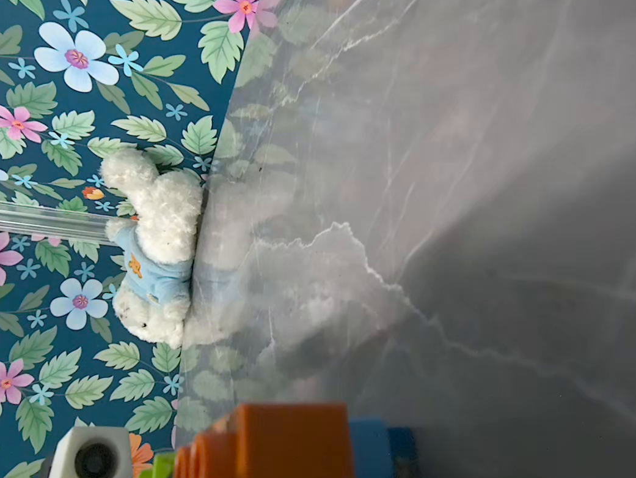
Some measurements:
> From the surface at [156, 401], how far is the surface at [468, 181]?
Around 27.5 inches
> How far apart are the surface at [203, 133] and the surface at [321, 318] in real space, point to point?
Around 17.5 inches
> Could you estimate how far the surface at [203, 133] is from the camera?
Around 21.5 inches
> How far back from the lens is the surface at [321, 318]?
Around 6.5 inches
